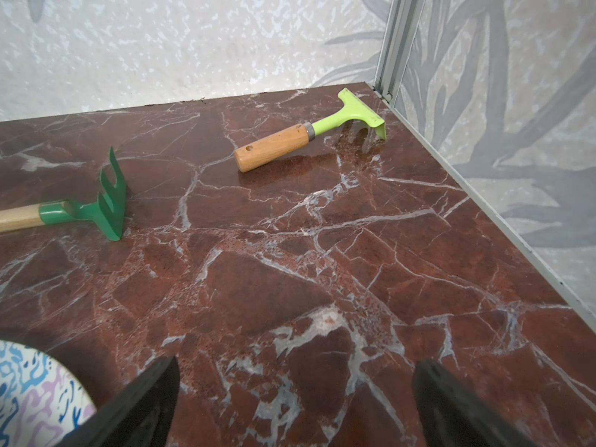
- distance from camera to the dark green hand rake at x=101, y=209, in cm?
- roughly 19.0 cm
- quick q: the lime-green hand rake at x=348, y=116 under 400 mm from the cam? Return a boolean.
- true
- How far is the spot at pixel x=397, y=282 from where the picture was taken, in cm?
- roughly 19.1 cm
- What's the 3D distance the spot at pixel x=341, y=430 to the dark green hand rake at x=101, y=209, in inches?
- roughly 8.5 in
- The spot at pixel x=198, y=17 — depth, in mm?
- roughly 329 mm
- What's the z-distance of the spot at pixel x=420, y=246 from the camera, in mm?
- roughly 212 mm
